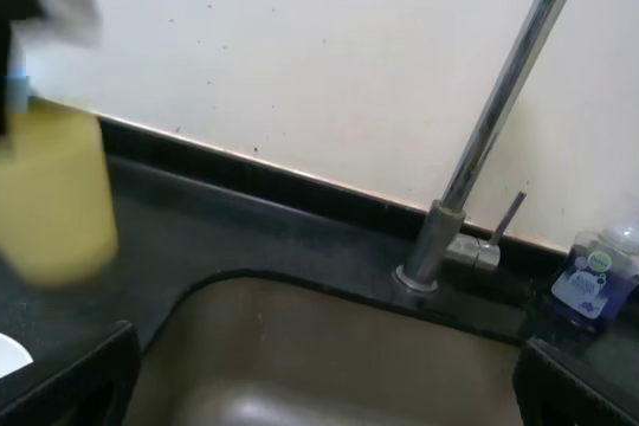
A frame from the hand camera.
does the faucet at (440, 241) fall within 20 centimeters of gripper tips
nope
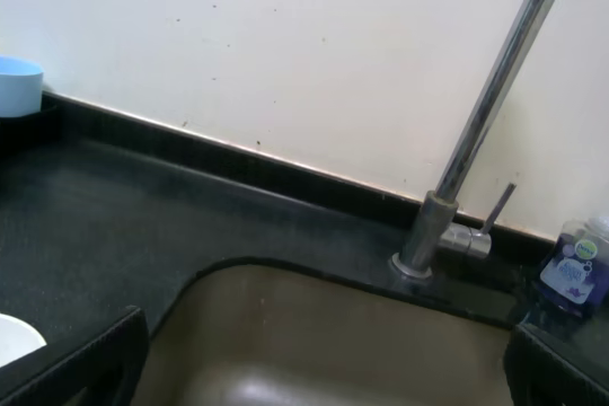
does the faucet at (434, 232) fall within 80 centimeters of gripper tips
yep
